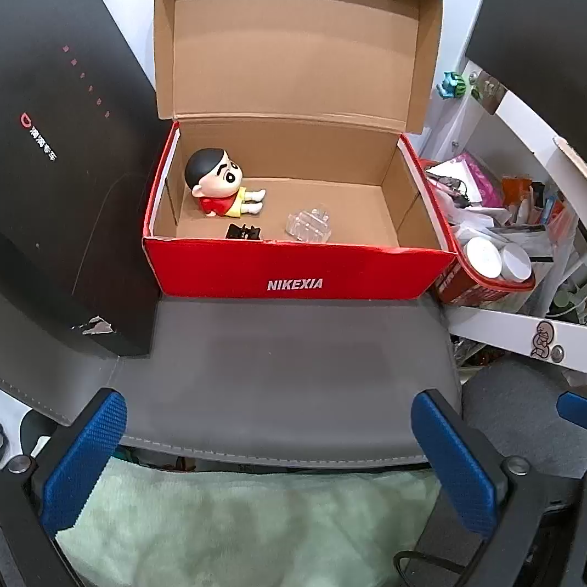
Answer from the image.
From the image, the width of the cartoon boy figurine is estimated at seven centimetres.
